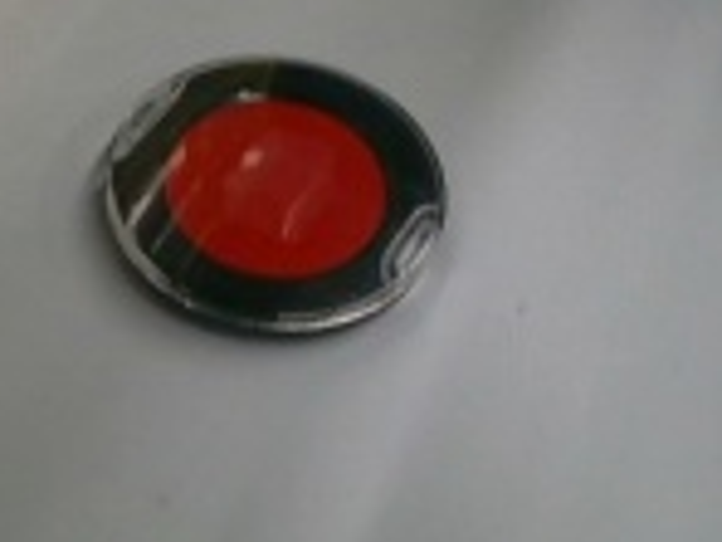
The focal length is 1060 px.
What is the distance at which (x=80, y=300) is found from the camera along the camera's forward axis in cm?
17.9

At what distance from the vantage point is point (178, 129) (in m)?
0.192

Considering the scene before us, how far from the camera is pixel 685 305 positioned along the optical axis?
20.0cm

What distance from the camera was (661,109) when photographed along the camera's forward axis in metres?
0.229

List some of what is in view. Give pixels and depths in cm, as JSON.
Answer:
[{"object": "disc", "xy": [270, 192], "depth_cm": 18.9}]

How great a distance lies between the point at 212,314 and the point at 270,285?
12 mm

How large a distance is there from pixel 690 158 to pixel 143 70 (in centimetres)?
11.2

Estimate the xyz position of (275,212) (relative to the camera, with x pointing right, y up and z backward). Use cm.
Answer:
(-1.6, 1.0, -18.7)

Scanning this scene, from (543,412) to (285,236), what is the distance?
0.173ft

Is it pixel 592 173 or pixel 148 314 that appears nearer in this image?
pixel 148 314

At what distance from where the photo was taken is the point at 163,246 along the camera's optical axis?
17.8 centimetres

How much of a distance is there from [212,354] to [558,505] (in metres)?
0.061

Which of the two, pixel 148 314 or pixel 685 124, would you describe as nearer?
pixel 148 314

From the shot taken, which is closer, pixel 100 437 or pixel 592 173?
pixel 100 437

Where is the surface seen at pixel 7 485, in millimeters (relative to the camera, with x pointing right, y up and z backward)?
(-55, -33, -158)

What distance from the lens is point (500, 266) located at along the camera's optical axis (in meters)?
0.198

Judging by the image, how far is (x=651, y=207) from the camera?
212 mm

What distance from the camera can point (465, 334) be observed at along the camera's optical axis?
188mm
